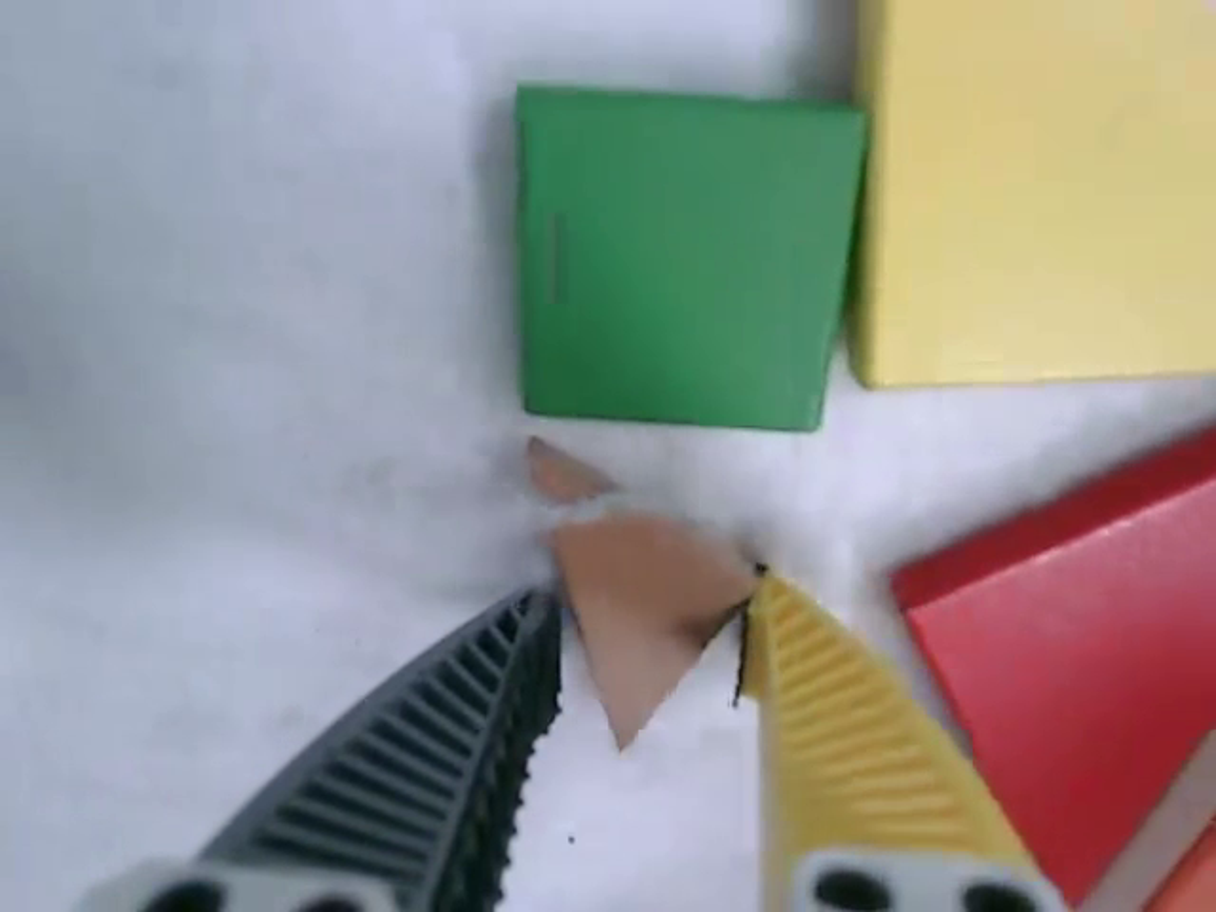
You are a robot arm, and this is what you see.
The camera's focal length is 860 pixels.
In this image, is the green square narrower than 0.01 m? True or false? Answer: false
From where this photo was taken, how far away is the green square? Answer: 0.095 m
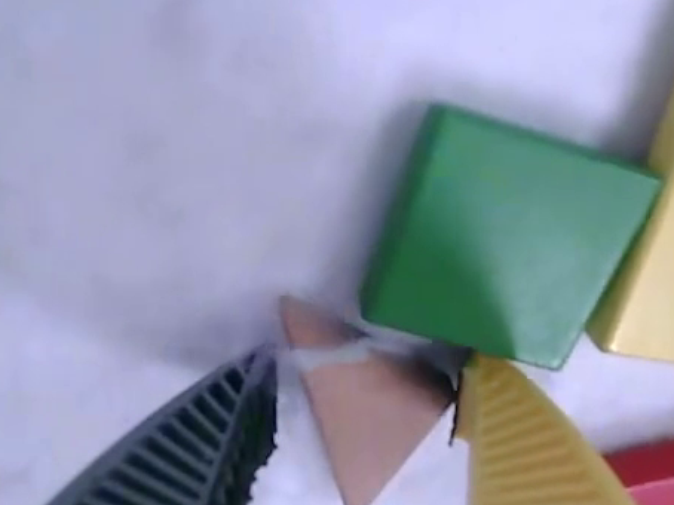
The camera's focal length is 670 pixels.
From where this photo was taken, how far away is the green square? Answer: 0.111 m
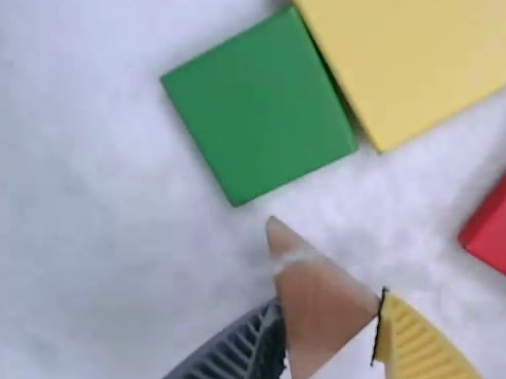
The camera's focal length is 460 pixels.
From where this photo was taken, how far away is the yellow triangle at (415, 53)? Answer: 0.106 m
